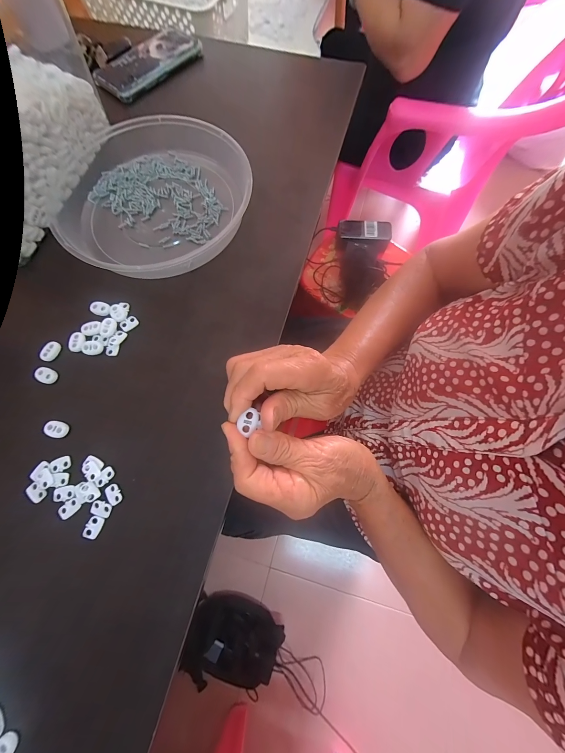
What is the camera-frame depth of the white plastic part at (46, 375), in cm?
28.6
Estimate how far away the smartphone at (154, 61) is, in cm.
42.2
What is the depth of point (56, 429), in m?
0.27
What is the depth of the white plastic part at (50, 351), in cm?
29.3
